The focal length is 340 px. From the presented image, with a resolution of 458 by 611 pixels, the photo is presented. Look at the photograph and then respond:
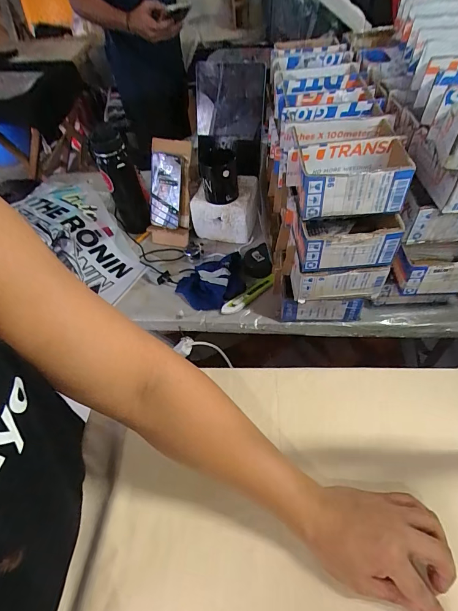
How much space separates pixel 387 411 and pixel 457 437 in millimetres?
83

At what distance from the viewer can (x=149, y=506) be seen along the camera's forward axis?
0.401m

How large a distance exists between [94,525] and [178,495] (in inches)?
4.09

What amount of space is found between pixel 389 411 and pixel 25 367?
421 mm

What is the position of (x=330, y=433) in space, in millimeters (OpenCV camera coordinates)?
(130, 164, 438)

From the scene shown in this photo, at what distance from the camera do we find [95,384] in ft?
0.893

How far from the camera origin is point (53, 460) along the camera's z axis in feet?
0.987

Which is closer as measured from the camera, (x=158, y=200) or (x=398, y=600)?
(x=398, y=600)

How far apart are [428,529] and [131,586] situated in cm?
30.7

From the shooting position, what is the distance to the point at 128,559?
1.209 ft

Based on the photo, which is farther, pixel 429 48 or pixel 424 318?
pixel 424 318

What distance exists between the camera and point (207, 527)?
382mm

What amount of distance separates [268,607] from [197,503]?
0.392ft

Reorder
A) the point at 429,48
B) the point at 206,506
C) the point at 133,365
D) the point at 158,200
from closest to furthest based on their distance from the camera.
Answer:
1. the point at 133,365
2. the point at 206,506
3. the point at 429,48
4. the point at 158,200

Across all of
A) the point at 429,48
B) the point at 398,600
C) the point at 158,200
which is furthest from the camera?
the point at 158,200

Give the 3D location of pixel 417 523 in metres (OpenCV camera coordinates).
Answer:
(0.187, 0.216, 0.338)

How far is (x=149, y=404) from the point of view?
0.317m

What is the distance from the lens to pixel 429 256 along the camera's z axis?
2.214ft

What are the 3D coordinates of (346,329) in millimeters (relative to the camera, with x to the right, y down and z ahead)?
(248, 50, 718)

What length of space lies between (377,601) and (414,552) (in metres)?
0.067

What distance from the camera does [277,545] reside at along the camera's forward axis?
0.366m

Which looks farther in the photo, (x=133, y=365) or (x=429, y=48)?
(x=429, y=48)

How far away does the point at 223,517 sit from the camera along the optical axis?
15.29 inches
